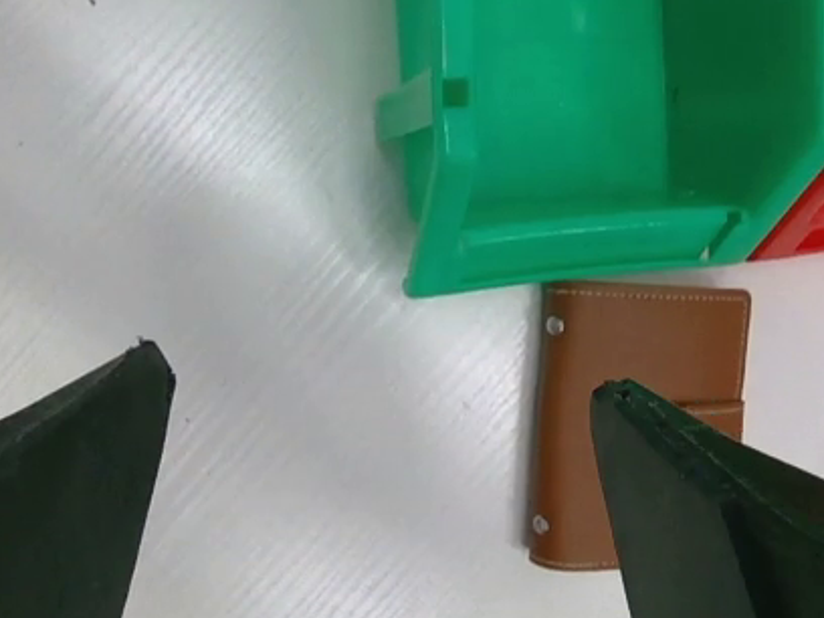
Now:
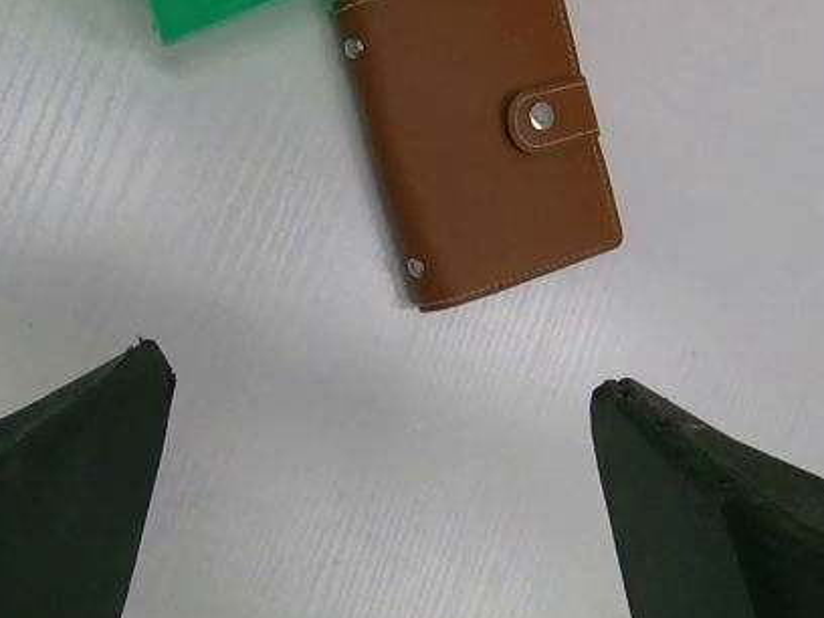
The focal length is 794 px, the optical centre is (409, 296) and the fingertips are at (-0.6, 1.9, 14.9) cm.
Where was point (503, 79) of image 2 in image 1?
[673, 387]
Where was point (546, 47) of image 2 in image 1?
[719, 369]
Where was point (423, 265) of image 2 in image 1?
[547, 525]
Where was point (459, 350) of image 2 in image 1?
[549, 600]
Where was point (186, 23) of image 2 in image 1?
[432, 289]
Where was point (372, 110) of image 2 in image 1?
[551, 381]
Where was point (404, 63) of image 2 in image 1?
[593, 349]
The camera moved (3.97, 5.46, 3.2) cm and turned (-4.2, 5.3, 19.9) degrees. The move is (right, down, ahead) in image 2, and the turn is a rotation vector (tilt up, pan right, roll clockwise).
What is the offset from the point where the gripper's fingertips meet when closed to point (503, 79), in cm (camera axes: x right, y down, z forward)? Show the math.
Match in image 1: (673, 387)
Lens distortion: small
Without the rotation = (673, 387) rotated by (4.2, -5.3, -19.9) degrees = (599, 248)
Parallax in y = 248 - 79 = 169 px
Pixels from centre = 248 - 296 = -48 px
Depth = (focal length · move down - pixels from centre · move ahead) / parallax = (794 · 5.46 - (-48) · 3.2) / 169 = (4335.24 - (-153.6)) / 169 = 4488.84 / 169 = 26.6 cm
Right of the camera = (x - centre x) · depth / focal length = (503 - 409) · 26.6 / 794 = 3.1 cm
Down from the camera = (y - centre y) · depth / focal length = (79 - 296) · 26.6 / 794 = -7.3 cm
Offset = (right, down, depth) - fingertips = (3.1, -7.3, 26.6) - (-0.6, 1.9, 14.9) = (3.7, -9.2, 11.7) cm
Between the fingers? no
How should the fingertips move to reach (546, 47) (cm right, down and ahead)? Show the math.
Match in image 1: (719, 369)
Lens distortion: small
Without the rotation = (719, 369) rotated by (4.2, -5.3, -19.9) degrees = (635, 216)
Parallax in y = 216 - 47 = 169 px
Pixels from centre = 216 - 296 = -80 px
Depth = (focal length · move down - pixels from centre · move ahead) / parallax = (794 · 5.46 - (-80) · 3.2) / 169 = (4335.24 - (-256)) / 169 = 4591.24 / 169 = 27.2 cm
Right of the camera = (x - centre x) · depth / focal length = (546 - 409) · 27.2 / 794 = 4.7 cm
Down from the camera = (y - centre y) · depth / focal length = (47 - 296) · 27.2 / 794 = -8.5 cm
Offset = (right, down, depth) - fingertips = (4.7, -8.5, 27.2) - (-0.6, 1.9, 14.9) = (5.3, -10.4, 12.3) cm
Between the fingers? no
